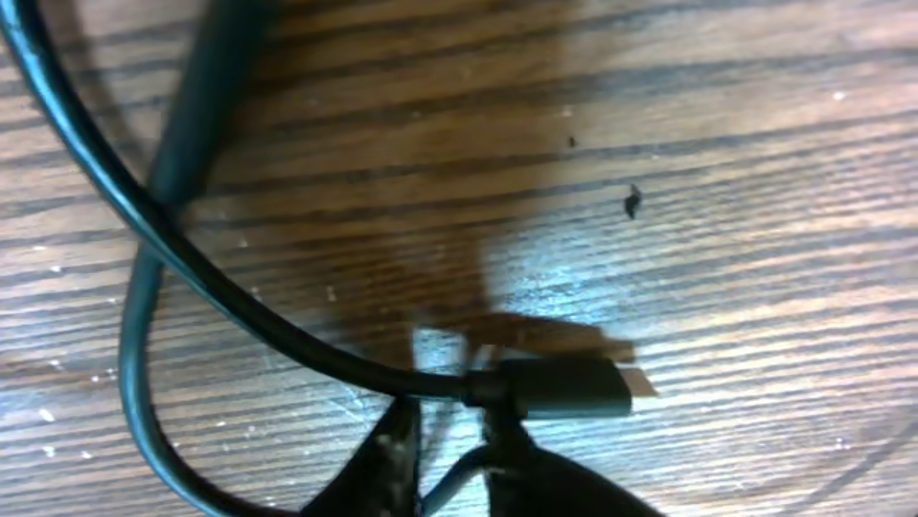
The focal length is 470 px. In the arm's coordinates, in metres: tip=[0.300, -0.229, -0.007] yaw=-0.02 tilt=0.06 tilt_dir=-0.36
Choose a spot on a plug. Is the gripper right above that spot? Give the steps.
Plug: at (565, 388)
Spot straight below the gripper: (455, 417)
Error right in the picture ≈ 0.020 m
Error up in the picture ≈ 0.013 m
Picture right, in the arm's axes = (cos(yaw), sin(yaw)) = (cos(-0.02), sin(-0.02)) = (1.000, -0.020)
Picture up, in the arm's axes = (-sin(yaw), cos(yaw)) = (0.020, 1.000)
Move = error right × picture right + error up × picture up = 0.020 × (1.000, -0.020) + 0.013 × (0.020, 1.000) = (0.020, 0.013) m
Target = tip + move = (0.300, -0.229) + (0.020, 0.013) = (0.320, -0.216) m
Distance to move = √(0.020² + 0.013²) = 0.024 m
Lined up (within 0.02 m)? 0.024 ≥ 0.02, so no
